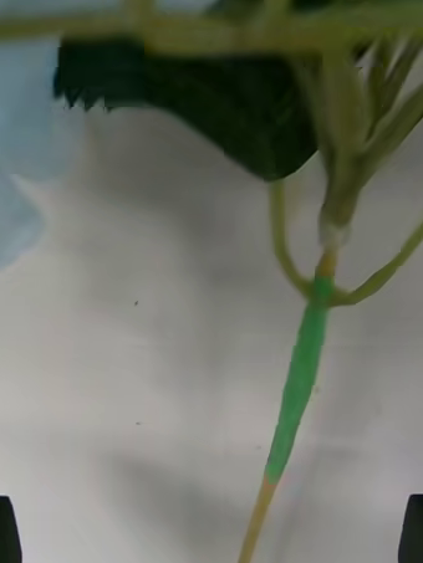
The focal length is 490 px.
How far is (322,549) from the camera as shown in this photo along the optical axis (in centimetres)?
13.7

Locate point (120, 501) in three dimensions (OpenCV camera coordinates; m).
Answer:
(-0.027, 0.066, 0.147)

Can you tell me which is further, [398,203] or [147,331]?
[147,331]

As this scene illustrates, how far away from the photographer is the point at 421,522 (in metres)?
0.10

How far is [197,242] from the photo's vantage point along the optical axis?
109 mm

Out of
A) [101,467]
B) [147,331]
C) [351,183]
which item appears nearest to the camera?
[351,183]

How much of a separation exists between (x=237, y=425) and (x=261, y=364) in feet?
0.07

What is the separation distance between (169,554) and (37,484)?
4.6cm

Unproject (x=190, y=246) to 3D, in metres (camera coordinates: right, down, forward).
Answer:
(-0.005, -0.008, 0.109)

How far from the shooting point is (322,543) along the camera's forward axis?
0.14m

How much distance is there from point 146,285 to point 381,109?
63 mm

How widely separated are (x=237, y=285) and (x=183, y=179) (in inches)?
1.04

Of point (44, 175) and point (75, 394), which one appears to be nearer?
point (44, 175)

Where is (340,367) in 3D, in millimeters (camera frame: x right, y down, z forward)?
(29, 20, 114)

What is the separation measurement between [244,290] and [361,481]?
59 millimetres

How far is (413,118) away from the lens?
0.09m

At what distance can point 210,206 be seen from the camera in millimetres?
105

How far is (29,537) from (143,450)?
0.06 m

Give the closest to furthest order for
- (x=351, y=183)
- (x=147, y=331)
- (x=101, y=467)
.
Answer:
(x=351, y=183) → (x=147, y=331) → (x=101, y=467)

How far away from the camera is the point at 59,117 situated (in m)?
0.10

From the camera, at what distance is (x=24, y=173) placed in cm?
11.0

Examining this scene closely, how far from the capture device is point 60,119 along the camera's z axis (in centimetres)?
10.4

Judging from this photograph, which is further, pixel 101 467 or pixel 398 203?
pixel 101 467
